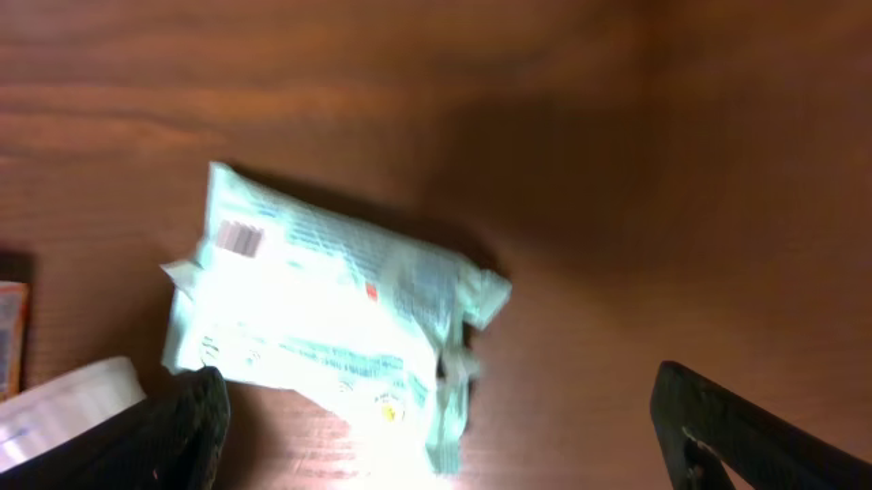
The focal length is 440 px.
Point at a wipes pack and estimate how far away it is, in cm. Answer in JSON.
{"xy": [324, 305], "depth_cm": 16.3}
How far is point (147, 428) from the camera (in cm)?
6.6
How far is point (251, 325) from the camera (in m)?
0.163
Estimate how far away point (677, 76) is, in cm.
16.9
